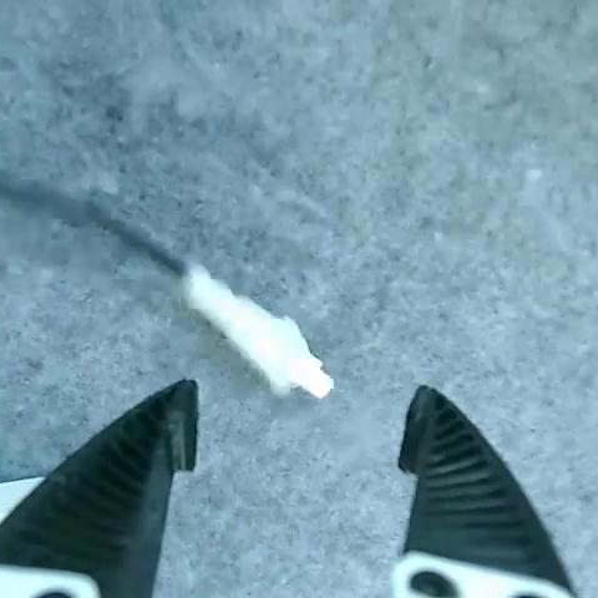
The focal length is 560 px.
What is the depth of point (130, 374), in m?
0.17
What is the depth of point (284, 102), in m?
0.15
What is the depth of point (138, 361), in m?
0.17
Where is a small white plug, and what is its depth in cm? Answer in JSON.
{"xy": [270, 341], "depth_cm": 16.6}
